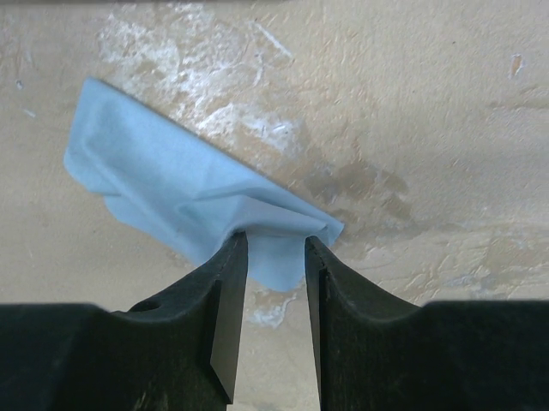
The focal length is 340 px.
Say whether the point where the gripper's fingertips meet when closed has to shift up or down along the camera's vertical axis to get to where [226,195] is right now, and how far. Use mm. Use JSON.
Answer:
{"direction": "up", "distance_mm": 23}

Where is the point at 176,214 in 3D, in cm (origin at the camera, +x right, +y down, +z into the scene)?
(-5.3, 0.2, 17.2)

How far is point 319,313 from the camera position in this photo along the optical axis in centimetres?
9.5

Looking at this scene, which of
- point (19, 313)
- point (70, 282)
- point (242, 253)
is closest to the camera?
point (19, 313)

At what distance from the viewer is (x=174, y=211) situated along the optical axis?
0.17 m

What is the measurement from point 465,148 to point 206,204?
125mm

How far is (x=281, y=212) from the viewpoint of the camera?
16.4 cm

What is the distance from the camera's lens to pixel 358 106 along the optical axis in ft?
0.49

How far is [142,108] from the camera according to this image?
0.16 meters

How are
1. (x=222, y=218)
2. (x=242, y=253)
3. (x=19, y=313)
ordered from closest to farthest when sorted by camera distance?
1. (x=19, y=313)
2. (x=242, y=253)
3. (x=222, y=218)

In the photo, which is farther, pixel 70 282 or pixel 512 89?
pixel 70 282

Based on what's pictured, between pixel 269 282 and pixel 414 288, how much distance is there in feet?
0.25

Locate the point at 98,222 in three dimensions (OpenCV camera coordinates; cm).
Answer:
(-9.7, 0.6, 17.8)

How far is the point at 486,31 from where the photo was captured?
0.14 metres

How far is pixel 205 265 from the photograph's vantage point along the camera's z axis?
108 mm

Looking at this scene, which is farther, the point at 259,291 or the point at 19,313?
the point at 259,291

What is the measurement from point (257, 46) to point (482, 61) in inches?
3.77

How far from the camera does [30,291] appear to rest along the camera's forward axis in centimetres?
19.6

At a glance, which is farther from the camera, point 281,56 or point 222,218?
point 222,218

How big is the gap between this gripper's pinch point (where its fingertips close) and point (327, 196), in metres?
0.04

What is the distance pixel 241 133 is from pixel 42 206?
11.6 cm

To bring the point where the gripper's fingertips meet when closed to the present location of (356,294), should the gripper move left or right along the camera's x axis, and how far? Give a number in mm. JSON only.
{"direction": "right", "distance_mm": 20}

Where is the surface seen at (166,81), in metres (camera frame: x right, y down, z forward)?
(-0.052, -0.059, 0.153)

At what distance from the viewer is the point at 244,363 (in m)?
0.20

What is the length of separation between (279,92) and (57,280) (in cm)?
16.4

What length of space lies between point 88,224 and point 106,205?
0.02 m

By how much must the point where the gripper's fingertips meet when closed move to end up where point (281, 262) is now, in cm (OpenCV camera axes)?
(0.2, 1.2, 2.7)
